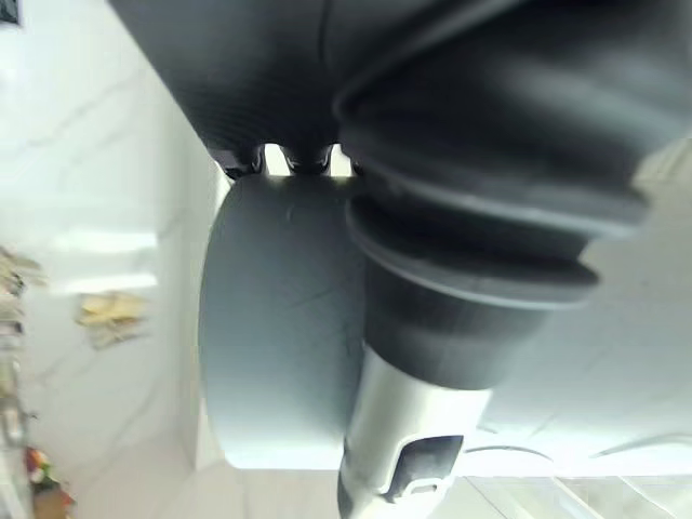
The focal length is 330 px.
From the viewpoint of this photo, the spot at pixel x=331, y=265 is 3.4 in away.
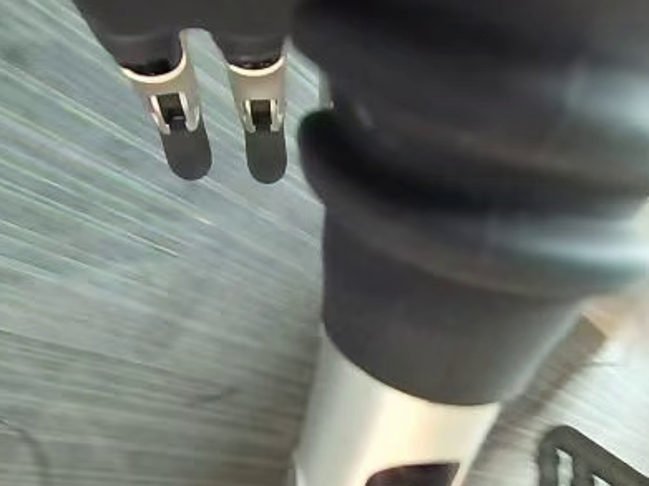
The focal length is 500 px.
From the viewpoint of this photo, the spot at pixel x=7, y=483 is 27.3 in away.
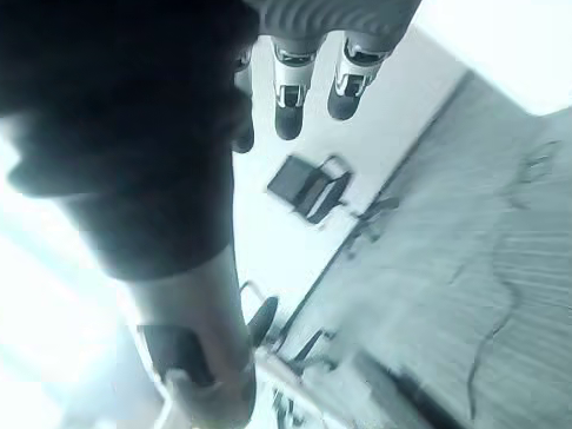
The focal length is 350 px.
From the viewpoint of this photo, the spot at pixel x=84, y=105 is 1.7 in away.
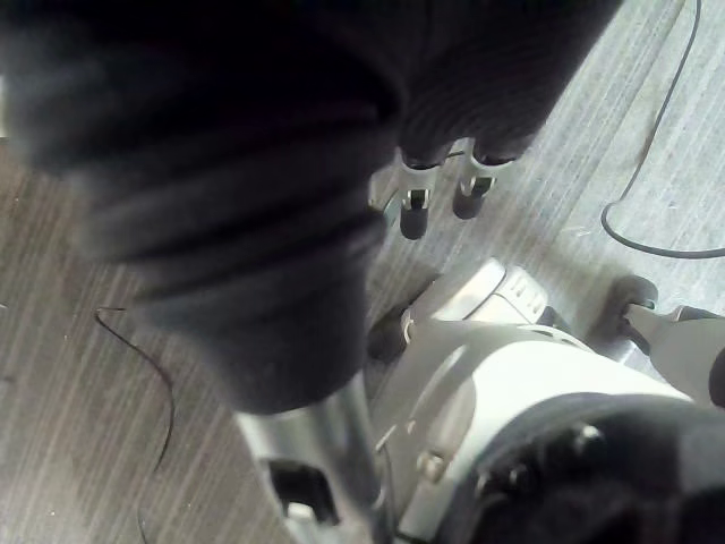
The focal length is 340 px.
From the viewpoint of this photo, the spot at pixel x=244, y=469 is 27.0 in away.
